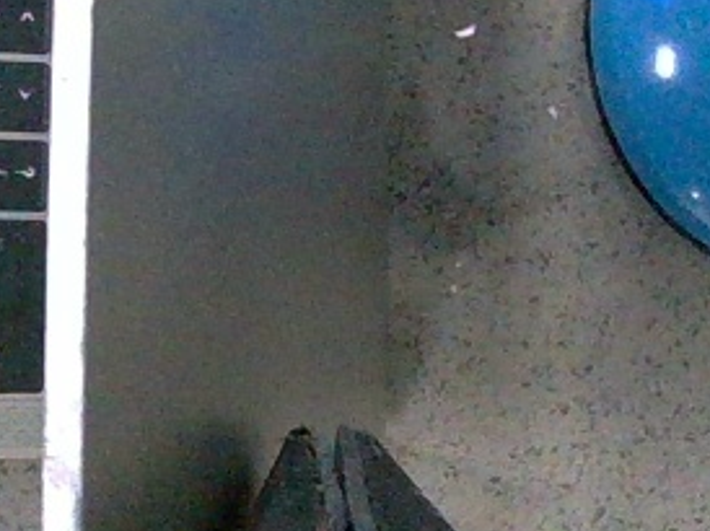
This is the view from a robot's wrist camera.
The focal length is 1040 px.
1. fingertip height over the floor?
I'd estimate 0.157m.
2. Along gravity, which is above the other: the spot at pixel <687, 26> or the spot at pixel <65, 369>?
It's the spot at pixel <65, 369>.
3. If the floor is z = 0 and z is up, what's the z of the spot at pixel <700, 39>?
Its height is 0.020m.
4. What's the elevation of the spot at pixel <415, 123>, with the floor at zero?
It's 0.000m up.
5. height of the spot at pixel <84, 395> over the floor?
Its height is 0.186m.
